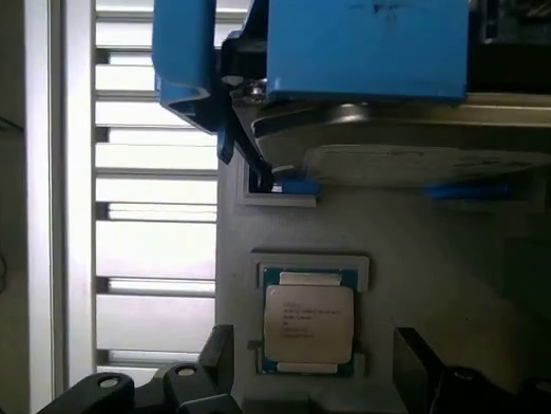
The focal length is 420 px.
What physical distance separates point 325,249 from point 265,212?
3.5 cm

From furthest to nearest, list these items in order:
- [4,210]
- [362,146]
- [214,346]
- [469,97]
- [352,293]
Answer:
[4,210] > [352,293] > [214,346] > [362,146] > [469,97]

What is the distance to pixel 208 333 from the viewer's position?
0.22m

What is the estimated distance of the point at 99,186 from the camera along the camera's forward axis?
21.9 centimetres

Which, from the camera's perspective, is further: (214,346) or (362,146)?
(214,346)

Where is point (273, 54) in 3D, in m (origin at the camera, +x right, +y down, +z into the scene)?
(0.000, -0.019, 0.054)

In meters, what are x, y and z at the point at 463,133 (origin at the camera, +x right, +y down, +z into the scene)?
(0.032, -0.012, 0.070)

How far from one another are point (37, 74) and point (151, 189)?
83 millimetres

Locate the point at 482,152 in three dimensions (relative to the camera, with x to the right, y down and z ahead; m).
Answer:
(0.045, -0.012, 0.090)

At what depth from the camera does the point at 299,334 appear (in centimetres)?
19.6

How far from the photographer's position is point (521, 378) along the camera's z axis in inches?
8.05

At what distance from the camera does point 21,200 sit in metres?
1.05

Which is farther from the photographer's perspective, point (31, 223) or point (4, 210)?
point (4, 210)

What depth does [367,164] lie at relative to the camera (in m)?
0.12

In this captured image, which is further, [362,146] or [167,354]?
[167,354]

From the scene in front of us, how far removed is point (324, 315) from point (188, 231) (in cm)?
8.2

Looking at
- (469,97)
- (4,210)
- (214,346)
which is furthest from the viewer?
(4,210)

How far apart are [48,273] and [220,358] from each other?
14.5 centimetres

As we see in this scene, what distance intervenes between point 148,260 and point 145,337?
1.65 inches

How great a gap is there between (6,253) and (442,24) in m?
1.25

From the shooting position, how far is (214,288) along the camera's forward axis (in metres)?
0.22

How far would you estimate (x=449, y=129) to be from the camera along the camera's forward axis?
0.222ft

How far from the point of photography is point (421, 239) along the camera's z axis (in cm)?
20.5
